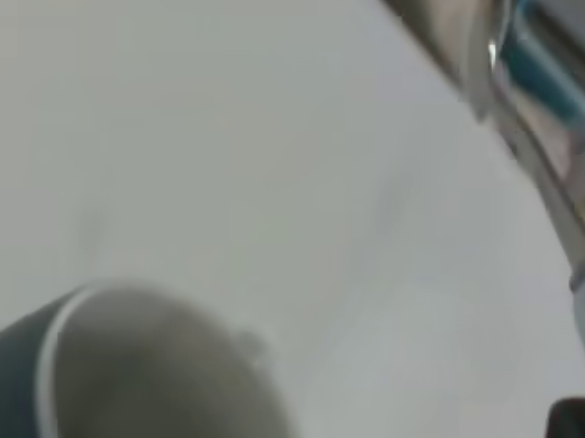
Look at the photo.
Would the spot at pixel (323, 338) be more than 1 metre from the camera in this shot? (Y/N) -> N
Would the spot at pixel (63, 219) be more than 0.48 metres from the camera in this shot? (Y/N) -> N
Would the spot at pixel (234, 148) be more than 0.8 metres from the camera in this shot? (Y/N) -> N
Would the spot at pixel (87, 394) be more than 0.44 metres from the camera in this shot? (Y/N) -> N
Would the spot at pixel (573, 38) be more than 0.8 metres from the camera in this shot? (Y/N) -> Y
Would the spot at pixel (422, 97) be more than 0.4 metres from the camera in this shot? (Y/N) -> Y
